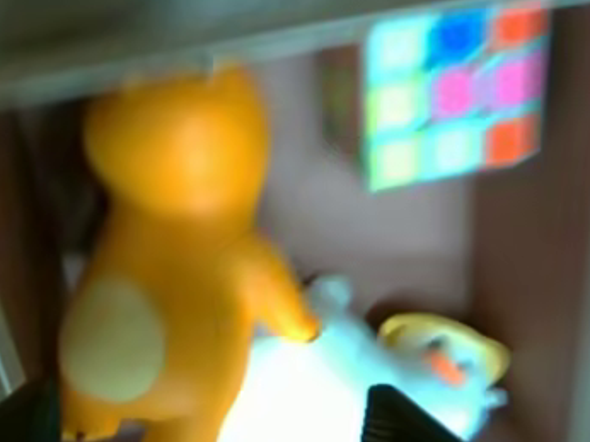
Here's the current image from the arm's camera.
Which side of the fingers is the orange toy on, and how far over (meters)?

0.008 meters left.

What's the along-axis gap between the gripper tips and the orange toy (meters)?

Around 0.074 meters.

